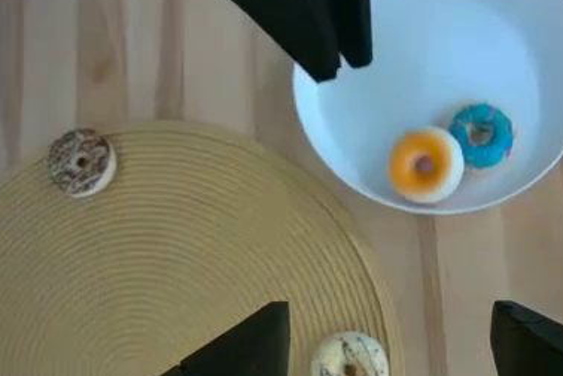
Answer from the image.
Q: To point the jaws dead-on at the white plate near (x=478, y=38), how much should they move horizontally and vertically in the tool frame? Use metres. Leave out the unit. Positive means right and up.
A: (0.077, 0.072)
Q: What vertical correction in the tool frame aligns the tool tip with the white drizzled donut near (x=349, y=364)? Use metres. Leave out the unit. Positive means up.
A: -0.122
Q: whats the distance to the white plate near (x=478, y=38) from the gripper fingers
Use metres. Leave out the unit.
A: 0.297
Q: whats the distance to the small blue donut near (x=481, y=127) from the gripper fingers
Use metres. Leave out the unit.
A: 0.242
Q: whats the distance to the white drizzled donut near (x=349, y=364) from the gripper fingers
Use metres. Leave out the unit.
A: 0.205
